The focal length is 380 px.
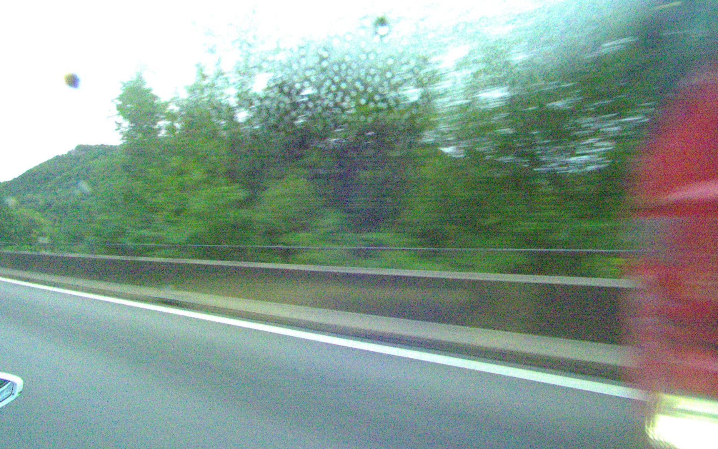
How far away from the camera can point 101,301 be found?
883cm

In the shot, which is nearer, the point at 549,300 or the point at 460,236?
the point at 549,300

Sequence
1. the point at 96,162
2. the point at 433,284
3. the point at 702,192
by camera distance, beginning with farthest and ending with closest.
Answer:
the point at 96,162, the point at 433,284, the point at 702,192

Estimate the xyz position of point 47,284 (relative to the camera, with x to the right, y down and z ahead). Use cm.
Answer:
(-992, 185, 1195)

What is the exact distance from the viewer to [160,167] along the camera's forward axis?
1352 inches

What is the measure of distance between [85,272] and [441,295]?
12.3 m

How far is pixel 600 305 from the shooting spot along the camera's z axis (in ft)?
15.3

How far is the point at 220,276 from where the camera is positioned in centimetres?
859

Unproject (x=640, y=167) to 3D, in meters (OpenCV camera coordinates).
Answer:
(9.80, -1.92, 13.24)

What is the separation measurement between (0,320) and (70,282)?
16.9ft

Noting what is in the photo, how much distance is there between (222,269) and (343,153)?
1880 centimetres

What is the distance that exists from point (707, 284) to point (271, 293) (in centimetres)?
666

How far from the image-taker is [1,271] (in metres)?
15.4

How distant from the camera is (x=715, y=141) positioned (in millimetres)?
2488

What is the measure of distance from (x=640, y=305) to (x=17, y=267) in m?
21.9

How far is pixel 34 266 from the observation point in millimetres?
15105

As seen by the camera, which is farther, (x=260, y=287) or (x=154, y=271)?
(x=154, y=271)

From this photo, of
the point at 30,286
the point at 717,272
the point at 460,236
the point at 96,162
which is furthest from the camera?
the point at 96,162

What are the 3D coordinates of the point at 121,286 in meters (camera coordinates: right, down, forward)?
(-6.62, 1.65, 10.46)

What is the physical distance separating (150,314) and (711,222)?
325 inches

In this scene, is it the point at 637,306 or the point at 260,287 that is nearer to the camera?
the point at 637,306

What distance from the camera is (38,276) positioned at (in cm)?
1320

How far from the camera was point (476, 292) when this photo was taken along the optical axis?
5.48 metres
